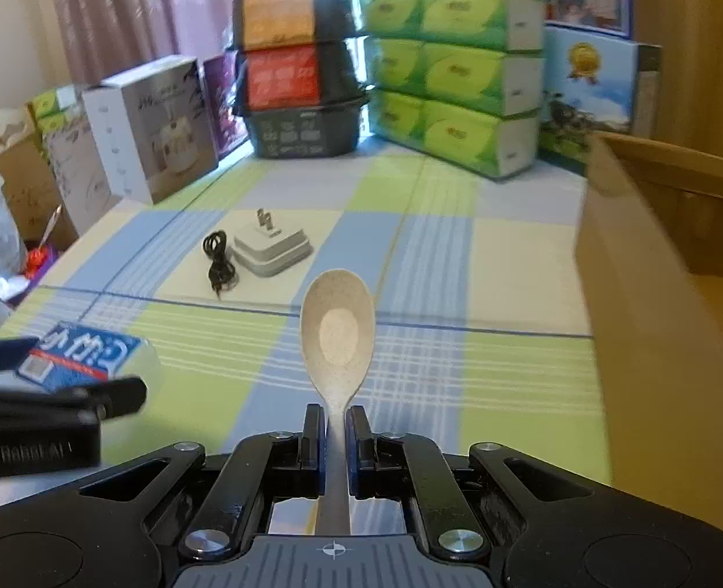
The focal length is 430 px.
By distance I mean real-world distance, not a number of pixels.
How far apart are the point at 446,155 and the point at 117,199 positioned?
3.820ft

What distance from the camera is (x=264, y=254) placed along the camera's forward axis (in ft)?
1.281

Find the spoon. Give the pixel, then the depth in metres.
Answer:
(337, 340), 0.173 metres

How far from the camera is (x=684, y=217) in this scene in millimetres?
325

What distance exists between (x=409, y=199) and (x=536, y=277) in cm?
18.9

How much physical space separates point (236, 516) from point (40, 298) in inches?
19.48

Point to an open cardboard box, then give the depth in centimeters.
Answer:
(647,282), 20.1 centimeters

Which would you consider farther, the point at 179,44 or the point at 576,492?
the point at 179,44

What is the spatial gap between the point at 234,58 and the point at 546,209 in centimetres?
48.0

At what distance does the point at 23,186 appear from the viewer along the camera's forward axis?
93.6 cm

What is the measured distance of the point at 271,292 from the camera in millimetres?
382

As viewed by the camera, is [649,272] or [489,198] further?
[489,198]

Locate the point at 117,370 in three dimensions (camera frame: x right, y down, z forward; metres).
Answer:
(-0.119, 0.037, 0.186)

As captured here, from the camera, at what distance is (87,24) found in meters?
1.336

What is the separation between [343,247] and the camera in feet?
1.408

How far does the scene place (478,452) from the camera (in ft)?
0.284

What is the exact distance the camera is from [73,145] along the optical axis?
3.310ft

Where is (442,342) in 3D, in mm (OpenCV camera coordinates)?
(61, 36, 322)

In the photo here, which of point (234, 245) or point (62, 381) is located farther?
point (234, 245)
